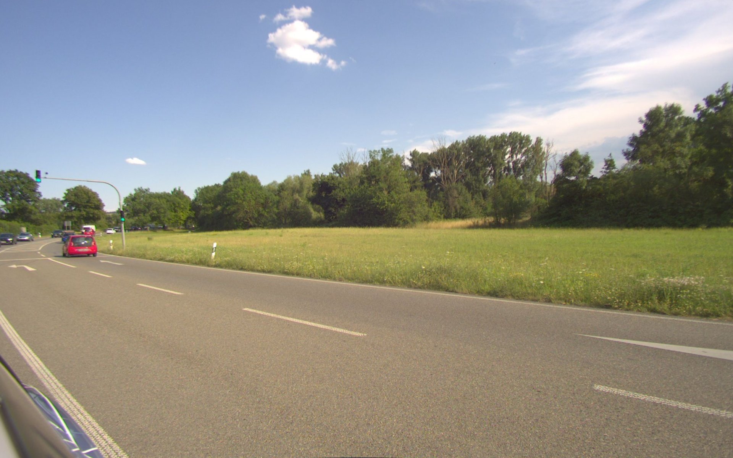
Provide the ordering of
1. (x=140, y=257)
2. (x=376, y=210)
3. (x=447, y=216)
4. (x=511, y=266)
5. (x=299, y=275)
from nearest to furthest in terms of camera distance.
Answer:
(x=511, y=266)
(x=299, y=275)
(x=140, y=257)
(x=376, y=210)
(x=447, y=216)

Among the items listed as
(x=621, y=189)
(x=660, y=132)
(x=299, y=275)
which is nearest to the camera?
(x=299, y=275)

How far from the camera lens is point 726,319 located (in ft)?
19.2

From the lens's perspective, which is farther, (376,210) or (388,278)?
(376,210)

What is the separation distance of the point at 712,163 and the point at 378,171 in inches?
1555

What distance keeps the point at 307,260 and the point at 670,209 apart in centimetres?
3457

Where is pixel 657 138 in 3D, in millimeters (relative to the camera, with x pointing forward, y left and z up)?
(38459, -29930, 8745)

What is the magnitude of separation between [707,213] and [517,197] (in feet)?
53.3

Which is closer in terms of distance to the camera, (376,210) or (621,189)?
(621,189)

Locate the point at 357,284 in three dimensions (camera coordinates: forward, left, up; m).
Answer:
(10.45, 0.08, -1.50)

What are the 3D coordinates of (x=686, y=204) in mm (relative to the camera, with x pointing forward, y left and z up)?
(32152, -27522, 1946)

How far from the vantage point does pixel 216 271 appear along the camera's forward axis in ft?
49.8

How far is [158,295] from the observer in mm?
9211

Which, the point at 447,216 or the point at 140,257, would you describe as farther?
the point at 447,216

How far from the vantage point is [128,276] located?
13758 millimetres

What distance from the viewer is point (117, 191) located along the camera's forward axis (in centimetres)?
3022

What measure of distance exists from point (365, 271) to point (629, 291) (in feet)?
21.0

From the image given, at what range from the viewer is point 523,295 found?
789cm

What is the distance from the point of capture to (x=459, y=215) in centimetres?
7578

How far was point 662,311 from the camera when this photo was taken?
252 inches

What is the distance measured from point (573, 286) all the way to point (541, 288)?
99cm

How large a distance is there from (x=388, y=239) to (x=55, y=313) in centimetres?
1920

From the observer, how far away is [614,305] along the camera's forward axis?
6834mm
